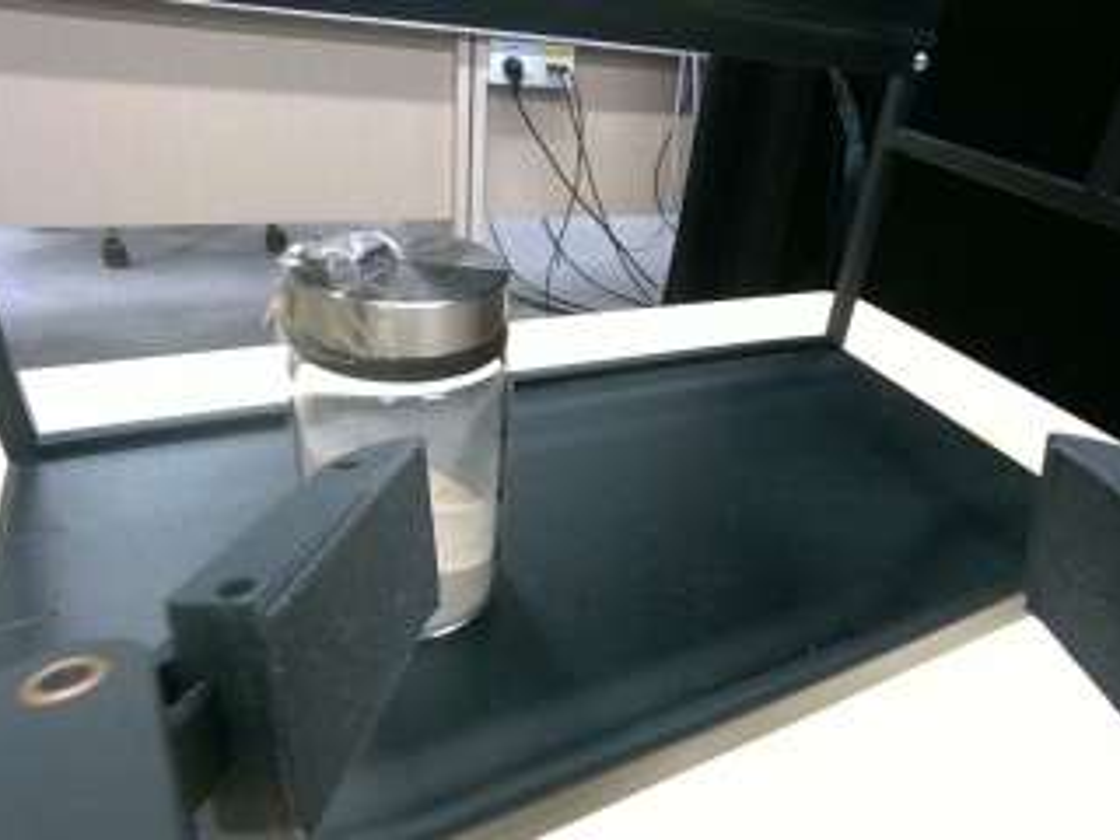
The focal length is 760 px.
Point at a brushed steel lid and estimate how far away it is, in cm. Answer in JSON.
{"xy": [390, 309], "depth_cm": 17.0}
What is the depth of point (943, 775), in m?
0.221
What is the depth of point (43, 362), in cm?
144.9
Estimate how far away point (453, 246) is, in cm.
20.4
